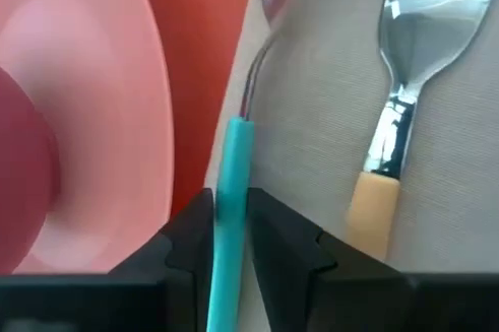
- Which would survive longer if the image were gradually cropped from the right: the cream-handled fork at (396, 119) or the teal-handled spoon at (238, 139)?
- The teal-handled spoon.
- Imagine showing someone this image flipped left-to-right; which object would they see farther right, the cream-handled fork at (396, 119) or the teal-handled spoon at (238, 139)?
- The teal-handled spoon.
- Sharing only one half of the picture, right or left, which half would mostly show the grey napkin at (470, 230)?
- Right.
